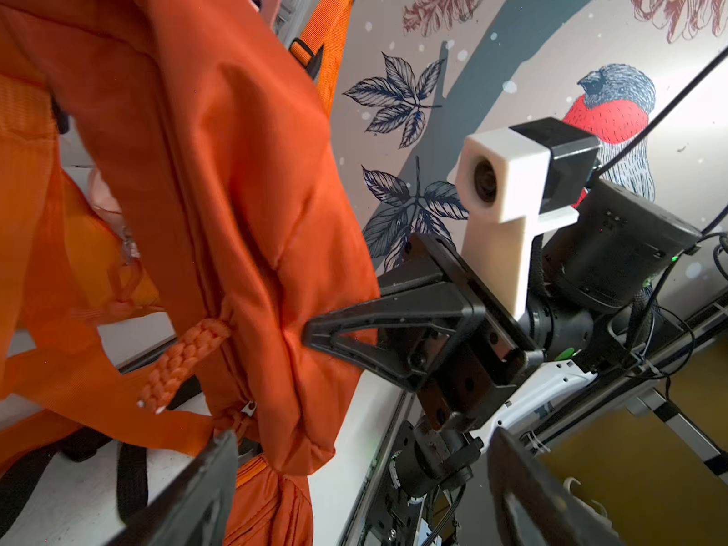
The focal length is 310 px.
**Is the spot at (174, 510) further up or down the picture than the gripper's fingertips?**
down

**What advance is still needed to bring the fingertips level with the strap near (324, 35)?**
39.4 cm

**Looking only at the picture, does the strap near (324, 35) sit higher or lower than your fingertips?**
higher

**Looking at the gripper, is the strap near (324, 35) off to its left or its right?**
left

